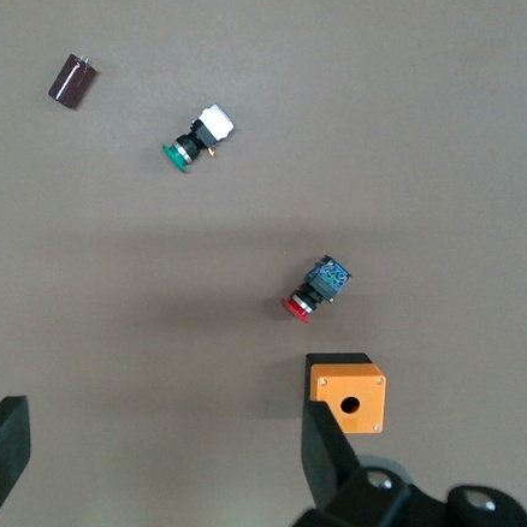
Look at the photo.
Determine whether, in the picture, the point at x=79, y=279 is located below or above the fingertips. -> above
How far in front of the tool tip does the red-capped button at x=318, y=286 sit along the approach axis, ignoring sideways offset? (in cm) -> 36.8 cm
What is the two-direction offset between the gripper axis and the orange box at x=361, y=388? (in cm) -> right by 19.5 cm, then down by 14.7 cm
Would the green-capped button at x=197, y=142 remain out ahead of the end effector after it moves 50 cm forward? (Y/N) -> N
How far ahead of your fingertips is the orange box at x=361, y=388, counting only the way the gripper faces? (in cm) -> 34.1 cm
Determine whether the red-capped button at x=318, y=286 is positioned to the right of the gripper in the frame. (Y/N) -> Y
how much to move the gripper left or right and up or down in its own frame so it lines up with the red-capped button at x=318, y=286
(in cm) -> right by 14.9 cm, then down by 3.7 cm
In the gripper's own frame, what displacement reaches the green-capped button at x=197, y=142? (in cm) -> right by 1.1 cm, then up by 12.5 cm, then forward by 36.3 cm
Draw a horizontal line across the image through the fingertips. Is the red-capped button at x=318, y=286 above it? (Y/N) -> Y
